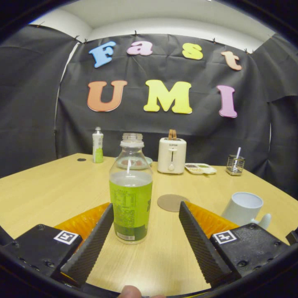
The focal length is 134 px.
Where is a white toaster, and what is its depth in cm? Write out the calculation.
Location: (172, 155)
Endpoints: (158, 154), (185, 156)
Size in pixels = sqrt((185 - 158)^2 + (156 - 154)^2) = 27 px
Physical size ≈ 11.9 cm
Distance from the camera = focal length * physical size / size in pixels = 134 * 11.9 / 27 = 59.1 cm
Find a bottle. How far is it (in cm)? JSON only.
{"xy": [130, 192], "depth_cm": 15.0}
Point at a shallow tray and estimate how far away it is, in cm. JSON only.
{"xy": [200, 168], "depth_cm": 62.7}
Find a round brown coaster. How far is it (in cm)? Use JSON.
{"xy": [172, 202], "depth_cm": 33.6}
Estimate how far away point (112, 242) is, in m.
0.17
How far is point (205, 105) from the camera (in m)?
0.84
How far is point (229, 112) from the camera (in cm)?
82.0
